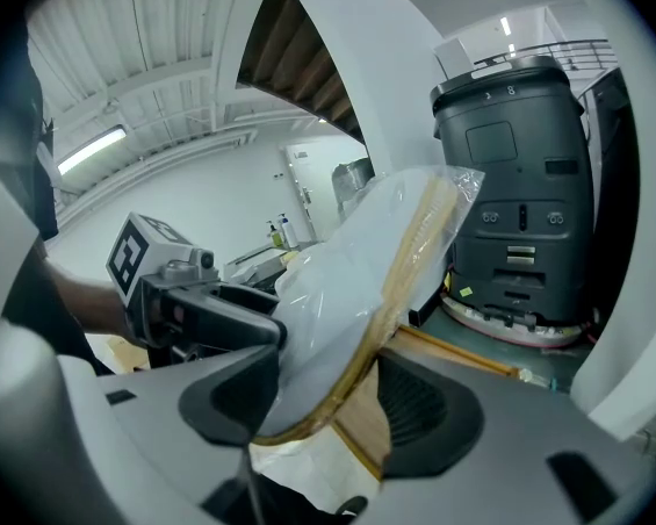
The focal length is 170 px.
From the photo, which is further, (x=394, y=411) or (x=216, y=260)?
(x=216, y=260)

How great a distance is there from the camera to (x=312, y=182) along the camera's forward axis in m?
3.34

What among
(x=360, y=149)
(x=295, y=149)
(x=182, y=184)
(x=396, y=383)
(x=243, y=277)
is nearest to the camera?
(x=396, y=383)

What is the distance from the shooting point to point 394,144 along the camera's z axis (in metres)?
0.59

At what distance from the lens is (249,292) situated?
0.603 ft

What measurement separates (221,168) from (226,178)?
19.9 cm

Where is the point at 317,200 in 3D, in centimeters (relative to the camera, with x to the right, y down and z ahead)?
(-21.2, -124.4, 341.2)

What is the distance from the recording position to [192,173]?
2.31 meters

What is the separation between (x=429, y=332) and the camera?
0.79 metres

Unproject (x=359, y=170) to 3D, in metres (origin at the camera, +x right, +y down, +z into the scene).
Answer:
(0.334, -0.997, 1.758)

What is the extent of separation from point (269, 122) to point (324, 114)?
113.4 cm

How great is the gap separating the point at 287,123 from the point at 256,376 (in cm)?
408.6

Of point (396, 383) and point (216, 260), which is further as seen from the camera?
point (216, 260)

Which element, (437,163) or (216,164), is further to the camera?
(216,164)

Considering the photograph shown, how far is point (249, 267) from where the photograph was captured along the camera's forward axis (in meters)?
0.70

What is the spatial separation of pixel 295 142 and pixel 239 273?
3.46 metres

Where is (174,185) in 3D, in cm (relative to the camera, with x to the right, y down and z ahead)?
(-247.6, -126.0, 219.1)

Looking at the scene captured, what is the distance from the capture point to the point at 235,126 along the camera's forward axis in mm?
2019

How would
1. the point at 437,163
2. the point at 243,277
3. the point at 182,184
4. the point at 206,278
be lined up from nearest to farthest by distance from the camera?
the point at 206,278, the point at 243,277, the point at 437,163, the point at 182,184

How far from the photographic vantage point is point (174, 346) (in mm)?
124

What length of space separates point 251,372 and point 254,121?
10.447 ft

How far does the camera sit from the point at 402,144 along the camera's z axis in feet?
2.03

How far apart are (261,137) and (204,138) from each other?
1.07m
